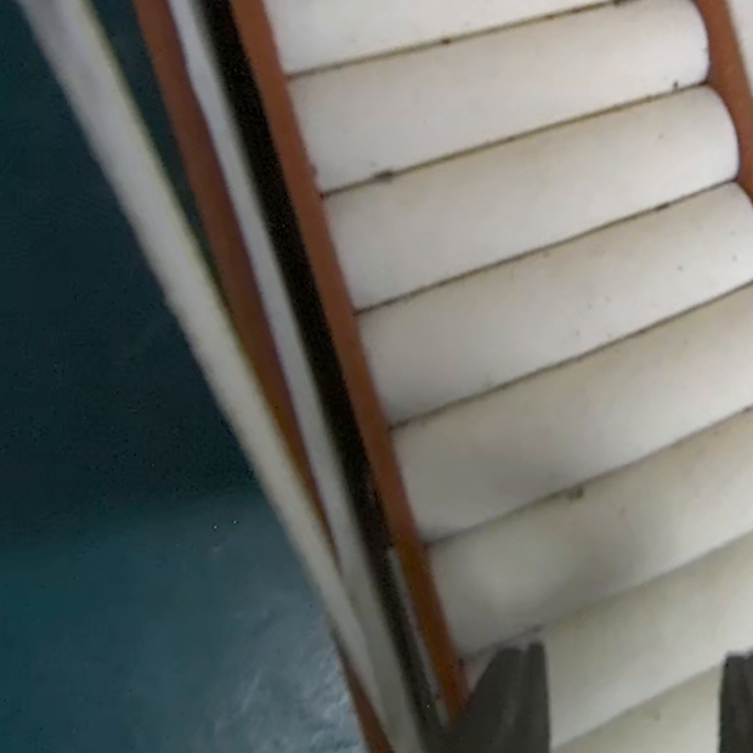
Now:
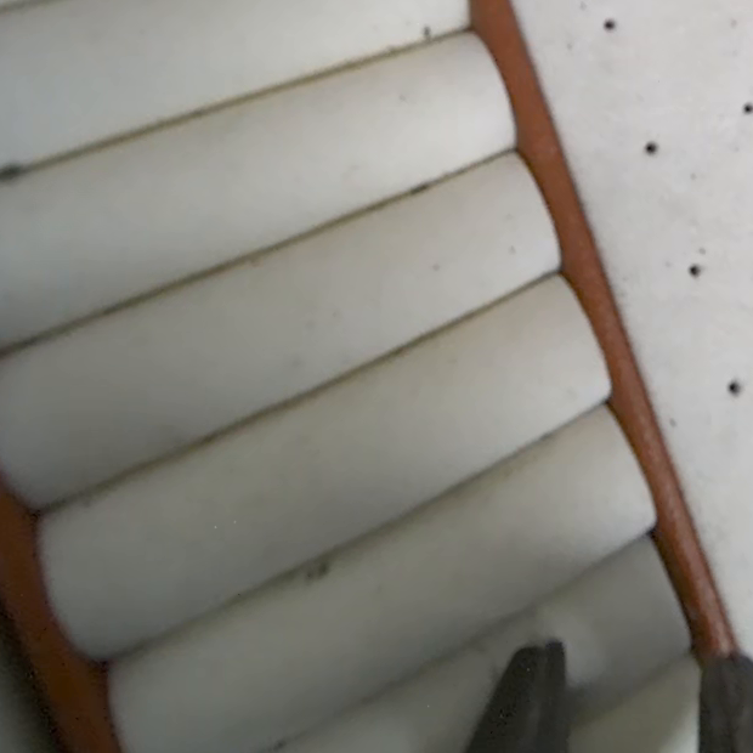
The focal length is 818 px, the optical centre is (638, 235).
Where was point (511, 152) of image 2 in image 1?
[734, 182]
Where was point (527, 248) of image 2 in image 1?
[745, 258]
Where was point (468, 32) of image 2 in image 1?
[705, 85]
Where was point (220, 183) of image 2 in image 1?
[536, 195]
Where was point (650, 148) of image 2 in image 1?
out of view
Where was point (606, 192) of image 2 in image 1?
out of view
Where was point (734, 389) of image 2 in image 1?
out of view
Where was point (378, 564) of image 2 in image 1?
[628, 494]
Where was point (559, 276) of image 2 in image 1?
out of view
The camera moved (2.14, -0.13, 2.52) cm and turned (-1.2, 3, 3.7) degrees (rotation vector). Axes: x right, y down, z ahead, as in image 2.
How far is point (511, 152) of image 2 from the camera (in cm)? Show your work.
Same point in image 1: (734, 182)
Lens distortion: small
With the camera's turn undone = (734, 182) rotated by (1.2, -3, -3.7) degrees = (687, 160)
Shift in x = 687 - 511 = 176 px
Pixels from centre = 687 - 638 = 49 px
Depth = (focal length * move right - pixels from centre * move ahead) / shift = (818 * 2.14 - 49 * 2.52) / 176 = (1750.52 - 123.48) / 176 = 1627.04 / 176 = 9.2 cm
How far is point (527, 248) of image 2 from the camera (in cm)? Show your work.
Same point in image 1: (745, 258)
Lens distortion: small
With the camera's turn undone = (745, 258) rotated by (1.2, -3, -3.7) degrees = (702, 235)
Shift in x = 702 - 527 = 175 px
Pixels from centre = 702 - 638 = 64 px
Depth = (focal length * move right - pixels from centre * move ahead) / shift = (818 * 2.14 - 64 * 2.52) / 175 = (1750.52 - 161.28) / 175 = 1589.24 / 175 = 9.1 cm
